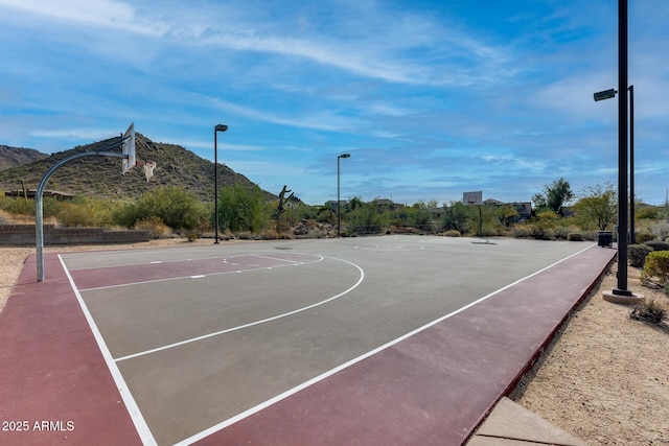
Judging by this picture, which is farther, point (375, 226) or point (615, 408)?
point (375, 226)

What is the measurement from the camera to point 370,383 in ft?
11.8

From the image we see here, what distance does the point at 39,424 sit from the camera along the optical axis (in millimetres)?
2926

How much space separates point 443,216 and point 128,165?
33601 millimetres

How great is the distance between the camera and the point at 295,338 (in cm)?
493

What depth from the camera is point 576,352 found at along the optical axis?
4.69 metres

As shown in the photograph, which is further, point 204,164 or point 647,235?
point 204,164

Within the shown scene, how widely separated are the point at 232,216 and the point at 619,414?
90.9 ft

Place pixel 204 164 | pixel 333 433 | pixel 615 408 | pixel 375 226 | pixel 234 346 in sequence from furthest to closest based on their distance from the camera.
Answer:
pixel 204 164 > pixel 375 226 > pixel 234 346 > pixel 615 408 > pixel 333 433

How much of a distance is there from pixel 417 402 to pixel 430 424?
331 millimetres

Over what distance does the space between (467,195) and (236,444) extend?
117 feet

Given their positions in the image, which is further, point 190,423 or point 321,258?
point 321,258

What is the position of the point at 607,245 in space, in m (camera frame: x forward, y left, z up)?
(20.72, -16.27, -1.37)

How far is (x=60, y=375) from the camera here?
12.5ft

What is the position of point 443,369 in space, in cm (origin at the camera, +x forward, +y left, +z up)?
(396, -124, -167)

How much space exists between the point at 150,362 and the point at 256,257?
10.6m

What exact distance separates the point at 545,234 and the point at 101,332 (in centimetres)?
3125

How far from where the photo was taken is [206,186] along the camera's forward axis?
55312mm

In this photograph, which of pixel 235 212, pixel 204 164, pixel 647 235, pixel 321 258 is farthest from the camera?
pixel 204 164

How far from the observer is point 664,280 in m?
8.95

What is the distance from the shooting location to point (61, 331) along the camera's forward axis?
5.30m

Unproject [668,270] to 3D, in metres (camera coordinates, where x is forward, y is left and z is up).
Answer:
(8.73, -8.38, -1.18)

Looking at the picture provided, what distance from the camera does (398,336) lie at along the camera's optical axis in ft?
16.5
